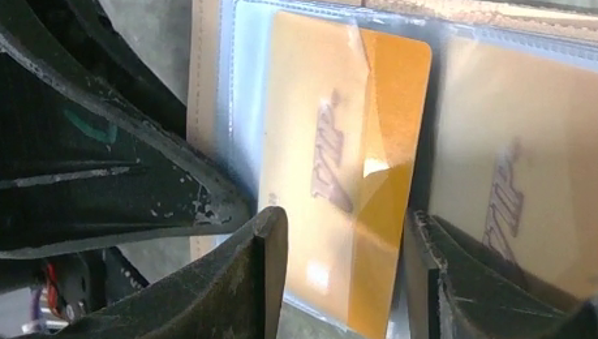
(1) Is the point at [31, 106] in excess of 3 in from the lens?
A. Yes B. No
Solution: A.
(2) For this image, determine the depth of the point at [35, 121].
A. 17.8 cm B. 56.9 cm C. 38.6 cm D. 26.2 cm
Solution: A.
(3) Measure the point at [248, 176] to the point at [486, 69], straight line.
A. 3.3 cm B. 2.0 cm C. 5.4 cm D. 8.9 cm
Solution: D.
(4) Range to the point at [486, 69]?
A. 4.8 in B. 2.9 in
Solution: A.
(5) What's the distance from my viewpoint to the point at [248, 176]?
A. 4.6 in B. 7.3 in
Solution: B.
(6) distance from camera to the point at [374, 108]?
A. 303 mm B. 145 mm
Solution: B.
